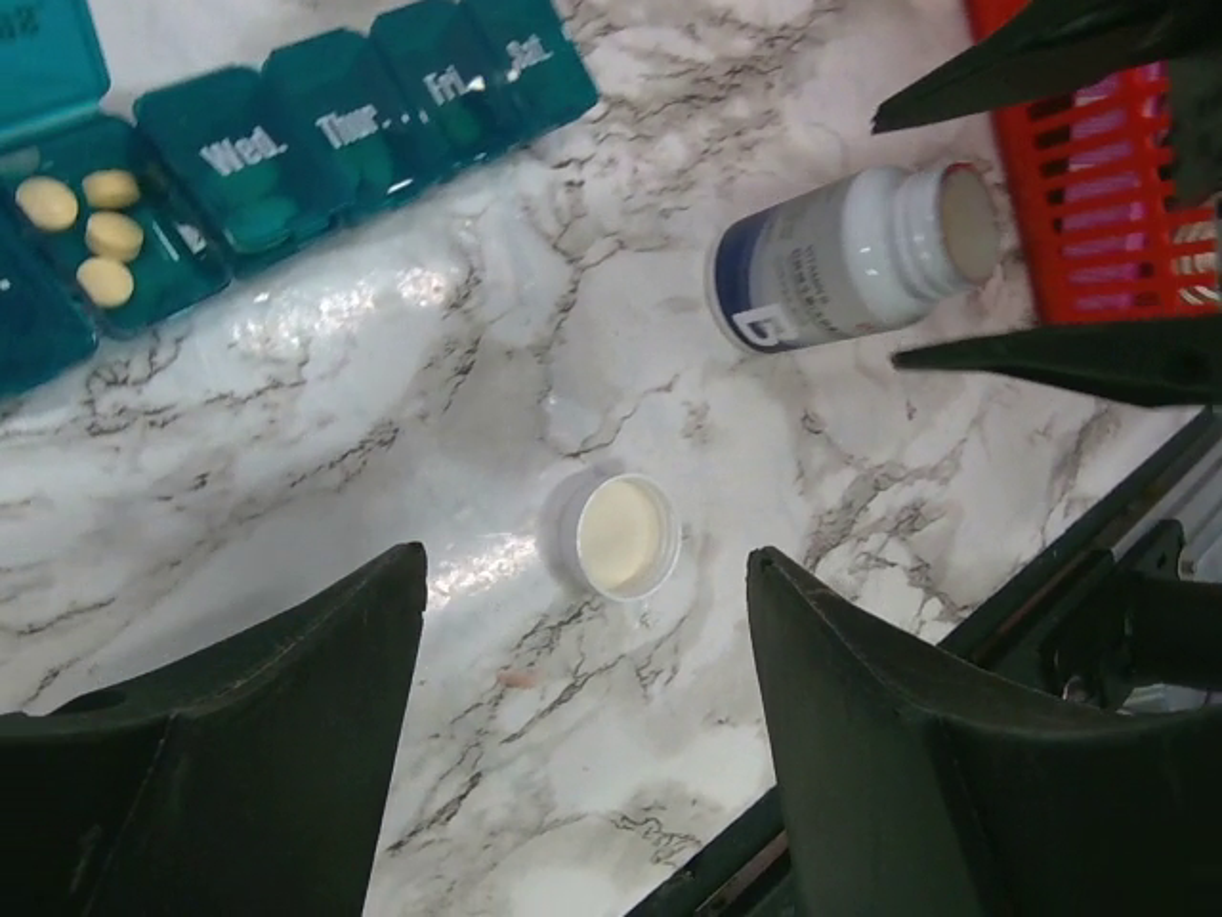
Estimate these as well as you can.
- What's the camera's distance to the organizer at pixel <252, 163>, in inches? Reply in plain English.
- In camera coordinates, the organizer at pixel <252, 163> has a depth of 6.1 in.
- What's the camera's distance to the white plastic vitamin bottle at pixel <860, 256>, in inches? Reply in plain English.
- In camera coordinates, the white plastic vitamin bottle at pixel <860, 256> has a depth of 8.6 in.
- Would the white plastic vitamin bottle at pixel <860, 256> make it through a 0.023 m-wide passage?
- no
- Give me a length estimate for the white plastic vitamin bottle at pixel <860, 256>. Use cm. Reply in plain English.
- The estimated length of the white plastic vitamin bottle at pixel <860, 256> is 9.2 cm.
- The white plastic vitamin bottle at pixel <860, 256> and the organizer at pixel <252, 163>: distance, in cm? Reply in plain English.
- In the real scene, the white plastic vitamin bottle at pixel <860, 256> and the organizer at pixel <252, 163> are separated by 16.1 cm, point to point.
